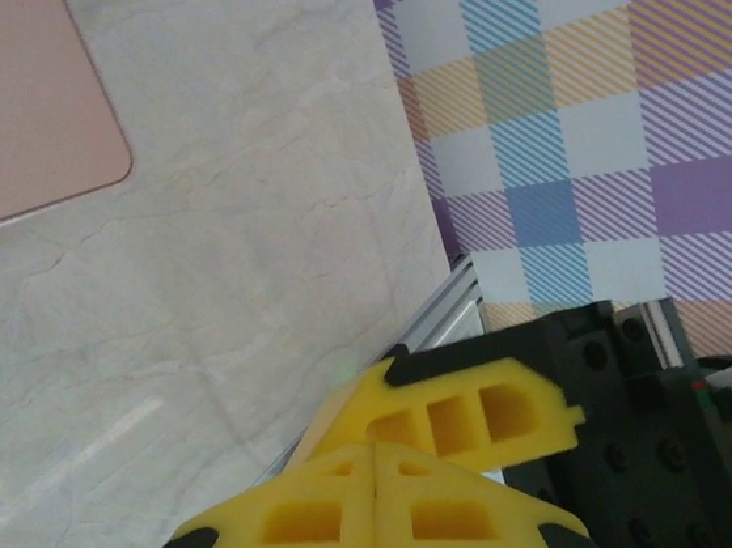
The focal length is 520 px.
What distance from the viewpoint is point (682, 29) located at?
0.508 metres

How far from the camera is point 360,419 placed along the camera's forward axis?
10.0 cm

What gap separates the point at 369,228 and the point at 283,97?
17.1 centimetres

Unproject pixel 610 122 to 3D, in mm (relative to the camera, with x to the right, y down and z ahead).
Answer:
(281, -174, 583)

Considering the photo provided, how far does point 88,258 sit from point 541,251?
1.836ft

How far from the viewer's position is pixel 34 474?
312 millimetres

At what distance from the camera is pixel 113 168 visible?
0.268 meters

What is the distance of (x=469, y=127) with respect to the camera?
0.676m

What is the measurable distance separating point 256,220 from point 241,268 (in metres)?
0.046

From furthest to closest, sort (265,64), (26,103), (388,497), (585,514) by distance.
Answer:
(265,64)
(26,103)
(585,514)
(388,497)

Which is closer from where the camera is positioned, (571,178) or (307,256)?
(307,256)

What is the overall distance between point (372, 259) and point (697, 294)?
0.404m

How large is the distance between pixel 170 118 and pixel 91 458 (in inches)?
9.82

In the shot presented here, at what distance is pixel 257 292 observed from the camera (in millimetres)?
452

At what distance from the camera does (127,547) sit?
355 millimetres

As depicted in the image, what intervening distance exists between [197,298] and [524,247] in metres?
0.474

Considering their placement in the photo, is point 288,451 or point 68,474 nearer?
point 68,474

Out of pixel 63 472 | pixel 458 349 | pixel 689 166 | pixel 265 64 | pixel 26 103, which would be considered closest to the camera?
pixel 458 349

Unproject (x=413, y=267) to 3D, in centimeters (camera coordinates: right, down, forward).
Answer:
(5.9, -0.8, 64.6)

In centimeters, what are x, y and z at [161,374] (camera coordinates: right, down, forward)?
(-15.1, 7.4, 37.9)

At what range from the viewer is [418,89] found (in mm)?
691

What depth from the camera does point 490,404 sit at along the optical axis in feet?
0.356

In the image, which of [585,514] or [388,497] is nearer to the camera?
[388,497]
